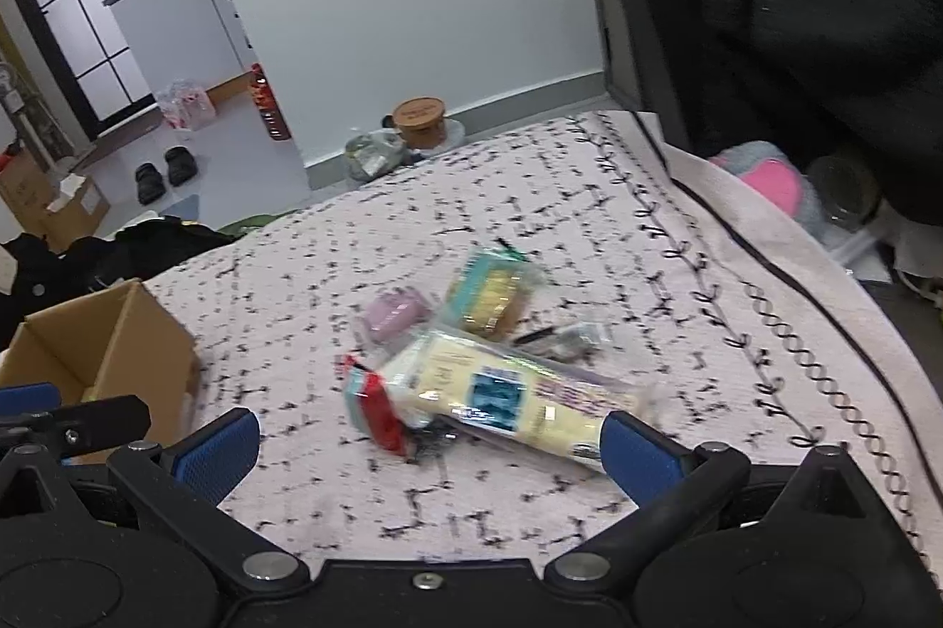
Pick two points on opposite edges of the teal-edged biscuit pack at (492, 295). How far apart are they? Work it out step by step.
Actual span ≈ 4.8 cm
Edges: (459, 277), (523, 313)
Apparent span = √((523 - 459)² + (313 - 277)²) = 73 px
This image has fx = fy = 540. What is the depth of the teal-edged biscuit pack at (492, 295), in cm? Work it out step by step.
Distance from the camera = focal length × actual span / apparent span = 540 × 4.8 / 73 = 35.5 cm
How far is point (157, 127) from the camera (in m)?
2.458
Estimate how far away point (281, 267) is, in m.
0.455
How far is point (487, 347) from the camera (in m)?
0.272
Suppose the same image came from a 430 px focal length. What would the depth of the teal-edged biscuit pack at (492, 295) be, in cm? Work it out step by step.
Distance from the camera = focal length × actual span / apparent span = 430 × 4.8 / 73 = 28.3 cm
